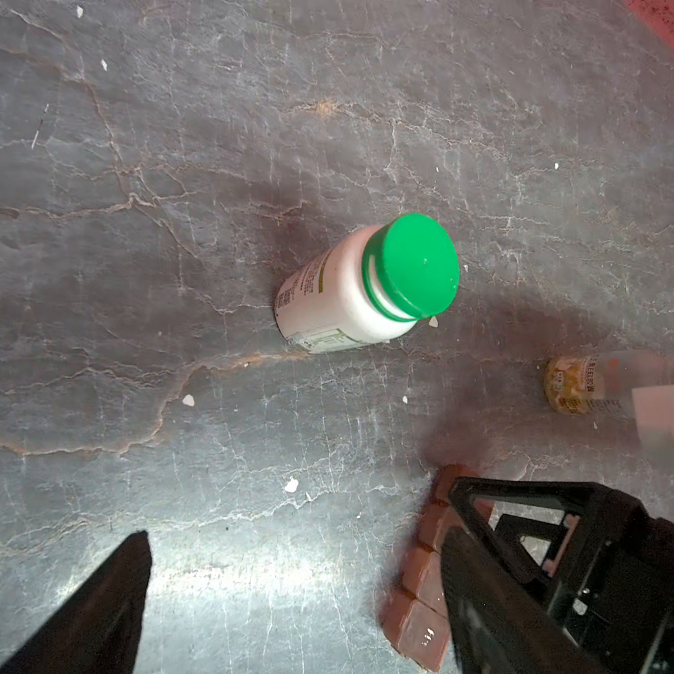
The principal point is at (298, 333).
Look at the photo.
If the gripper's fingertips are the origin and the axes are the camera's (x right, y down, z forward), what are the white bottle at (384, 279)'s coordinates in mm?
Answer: (35, -71, 53)
